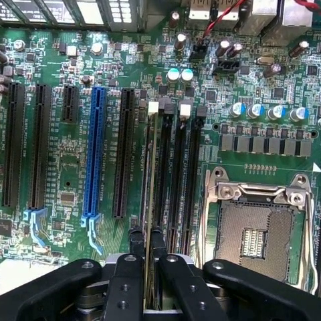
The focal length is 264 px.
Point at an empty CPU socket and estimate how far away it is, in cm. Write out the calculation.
Position in the image: (258, 231)
Edges: (216, 220), (305, 229)
Size in pixels = √((305 − 216)² + (229 − 220)²) = 89 px
Real size ≈ 6.2 cm
Distance = focal length × real size / size in pixels = 264 × 6.2 / 89 = 18.4 cm
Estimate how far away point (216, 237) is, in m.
0.185
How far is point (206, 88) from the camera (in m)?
0.185
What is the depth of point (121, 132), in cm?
18.3
